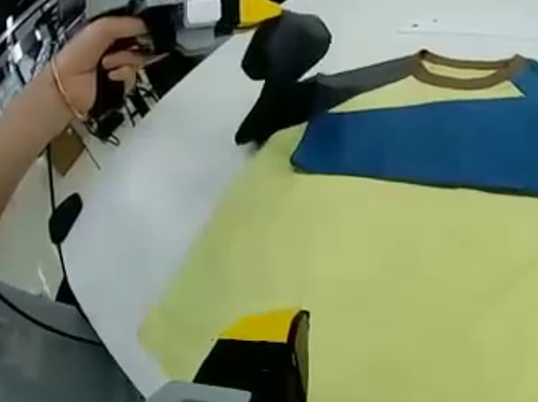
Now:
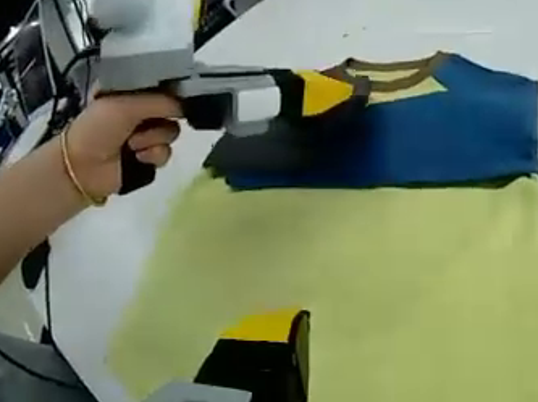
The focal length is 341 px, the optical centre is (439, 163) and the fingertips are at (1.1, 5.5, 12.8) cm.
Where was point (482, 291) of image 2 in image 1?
out of view
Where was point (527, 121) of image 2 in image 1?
out of view
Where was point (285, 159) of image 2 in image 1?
[354, 146]
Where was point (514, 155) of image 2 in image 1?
out of view
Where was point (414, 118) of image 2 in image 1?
[491, 121]
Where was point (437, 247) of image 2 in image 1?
[506, 254]
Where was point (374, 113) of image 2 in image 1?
[449, 110]
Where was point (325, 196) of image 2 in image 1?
[396, 189]
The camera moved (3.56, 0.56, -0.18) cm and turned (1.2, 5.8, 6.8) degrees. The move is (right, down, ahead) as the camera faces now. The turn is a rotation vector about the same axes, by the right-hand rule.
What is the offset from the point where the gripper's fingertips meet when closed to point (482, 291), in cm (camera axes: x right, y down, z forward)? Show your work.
Same point in image 1: out of view, so can't triangulate
Depth by eye: about 19.9 cm
Right of the camera: about 2.7 cm
Down from the camera: about 7.9 cm
From the fingertips = (right, down, depth) - fingertips = (2.7, 7.9, 19.9) - (1.1, 5.5, 12.8) = (1.6, 2.4, 7.1) cm
Is that point where the fingertips would close? no
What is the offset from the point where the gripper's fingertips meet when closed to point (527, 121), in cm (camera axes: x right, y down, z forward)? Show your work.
Same point in image 1: out of view, so can't triangulate
Depth by eye: about 29.5 cm
Right of the camera: about 7.9 cm
Down from the camera: about -3.7 cm
From the fingertips = (right, down, depth) - fingertips = (7.9, -3.7, 29.5) - (1.1, 5.5, 12.8) = (6.8, -9.2, 16.7) cm
Is that point where the fingertips would close? no
